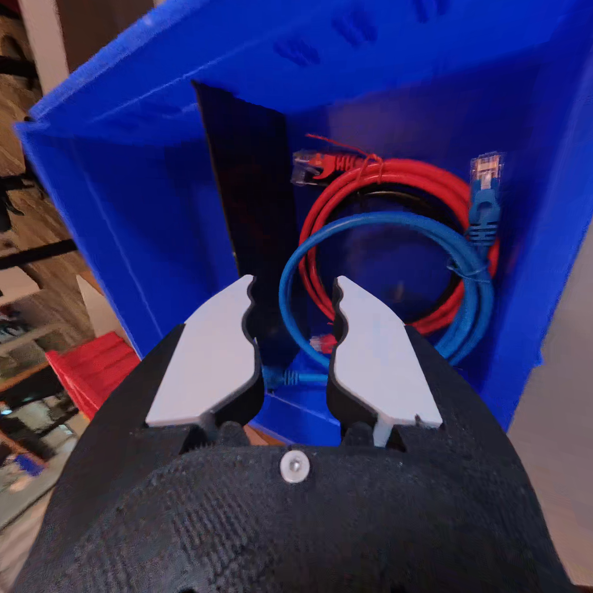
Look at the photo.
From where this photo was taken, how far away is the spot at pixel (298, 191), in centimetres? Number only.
18.6

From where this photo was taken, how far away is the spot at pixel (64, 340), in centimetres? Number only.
479.3

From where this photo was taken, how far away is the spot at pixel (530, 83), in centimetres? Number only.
11.0

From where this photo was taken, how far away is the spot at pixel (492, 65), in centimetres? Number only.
11.3

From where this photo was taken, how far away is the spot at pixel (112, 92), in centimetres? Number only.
12.2

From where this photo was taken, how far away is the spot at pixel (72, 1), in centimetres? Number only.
21.8

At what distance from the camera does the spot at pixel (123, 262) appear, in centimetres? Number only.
22.1

